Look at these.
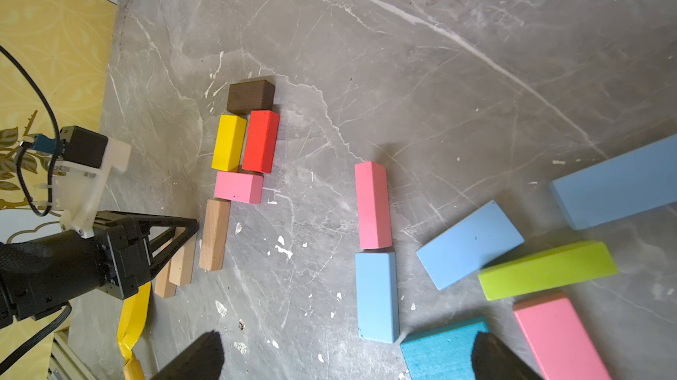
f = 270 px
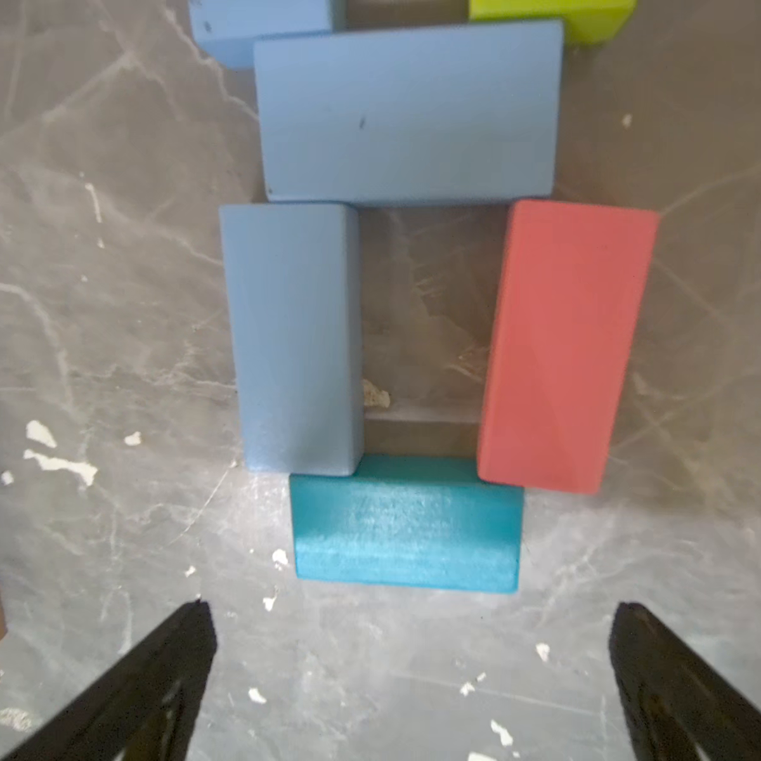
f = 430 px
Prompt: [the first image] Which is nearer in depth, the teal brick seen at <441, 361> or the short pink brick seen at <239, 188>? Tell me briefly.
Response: The teal brick, it seems.

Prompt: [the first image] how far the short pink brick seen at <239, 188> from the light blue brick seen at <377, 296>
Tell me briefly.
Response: About 179 mm, straight-line.

